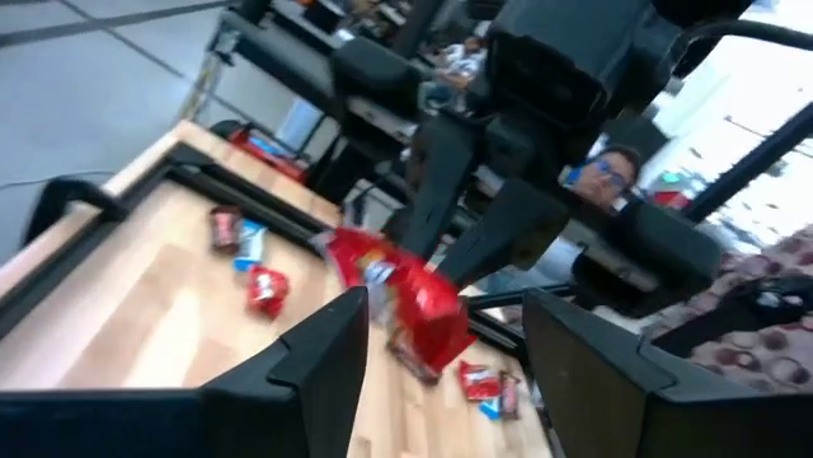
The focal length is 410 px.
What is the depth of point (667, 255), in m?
0.16
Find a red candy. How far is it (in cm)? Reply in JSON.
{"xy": [269, 286], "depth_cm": 53.5}
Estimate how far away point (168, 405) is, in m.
0.03
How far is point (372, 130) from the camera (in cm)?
23.1
